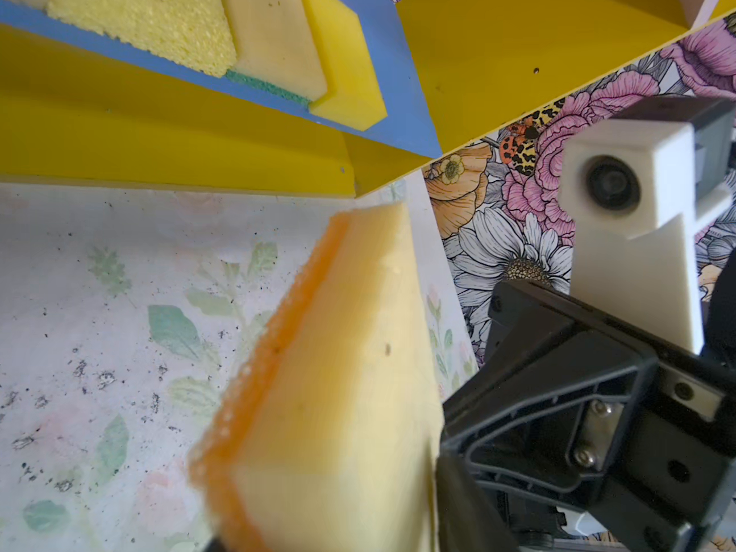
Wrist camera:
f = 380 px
Of the surface at (481, 448) and the surface at (667, 32), the more distant from the viewpoint is the surface at (667, 32).
The z-distance from the camera to the surface at (602, 411) is 14.3cm.
The direct distance between the surface at (481, 448) and the surface at (732, 111) works out to 13.0cm.
The estimated depth of the surface at (732, 111) from the camera is 11.8cm.
The nearer to the camera, of the surface at (88, 351) and the surface at (357, 200), is the surface at (88, 351).
From where the picture was taken, the surface at (317, 37) is about 25.0cm away.
Going straight from the surface at (602, 411) to the surface at (317, 37) covers 25.3cm.
